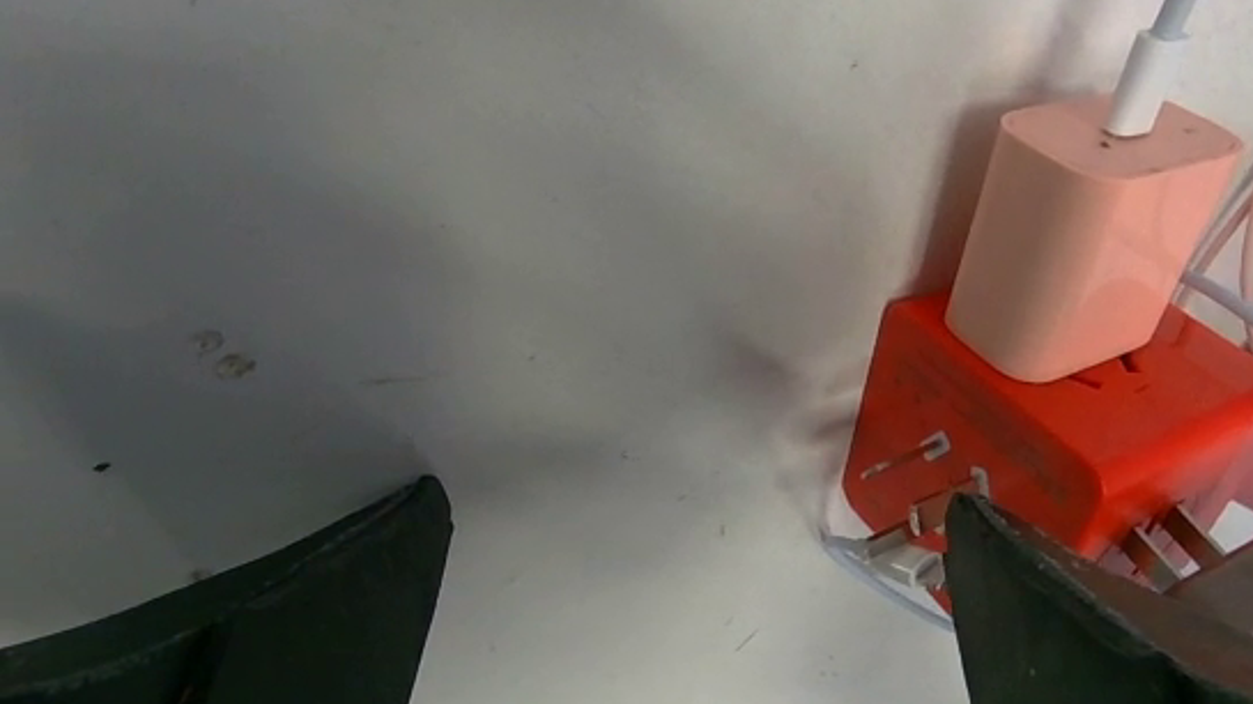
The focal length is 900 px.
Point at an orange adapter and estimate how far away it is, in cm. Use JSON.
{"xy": [1090, 452], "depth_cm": 14.9}
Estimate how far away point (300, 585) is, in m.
0.100
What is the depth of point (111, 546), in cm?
12.4
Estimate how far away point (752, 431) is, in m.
0.187
